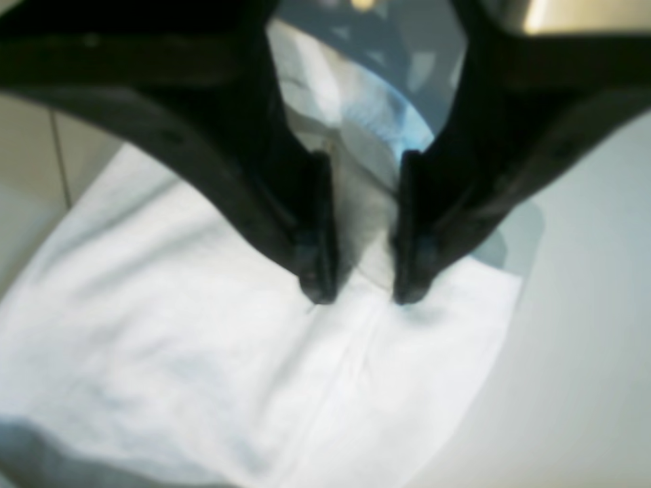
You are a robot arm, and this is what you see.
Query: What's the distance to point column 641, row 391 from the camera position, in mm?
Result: 97 millimetres
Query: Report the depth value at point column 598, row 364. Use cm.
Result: 9.9 centimetres
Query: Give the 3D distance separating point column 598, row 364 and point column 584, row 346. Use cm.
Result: 0.6 centimetres
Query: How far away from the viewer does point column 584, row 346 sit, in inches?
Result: 3.9 inches
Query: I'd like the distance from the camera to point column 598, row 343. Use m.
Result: 0.098 metres
